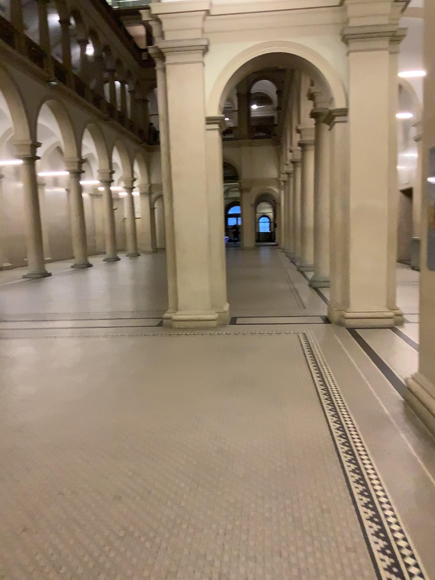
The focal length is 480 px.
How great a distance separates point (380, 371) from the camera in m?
4.83

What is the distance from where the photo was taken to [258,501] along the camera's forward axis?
272 centimetres

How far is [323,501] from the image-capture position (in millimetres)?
2701

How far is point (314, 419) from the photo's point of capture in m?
3.80

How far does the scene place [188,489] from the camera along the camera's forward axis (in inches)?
112

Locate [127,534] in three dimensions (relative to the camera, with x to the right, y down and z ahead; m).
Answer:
(-0.46, 1.28, 2.45)

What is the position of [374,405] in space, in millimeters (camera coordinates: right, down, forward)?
(1325, 1027, 4055)

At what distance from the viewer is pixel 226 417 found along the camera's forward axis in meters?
3.90

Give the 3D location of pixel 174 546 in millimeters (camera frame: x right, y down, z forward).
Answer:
(-206, 1283, 2355)

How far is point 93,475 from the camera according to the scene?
3.04 m

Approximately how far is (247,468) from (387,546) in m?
0.99

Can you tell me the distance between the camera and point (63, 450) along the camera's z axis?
3.39 meters

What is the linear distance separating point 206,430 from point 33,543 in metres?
1.53

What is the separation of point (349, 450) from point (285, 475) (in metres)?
0.56

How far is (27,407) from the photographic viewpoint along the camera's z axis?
422 cm
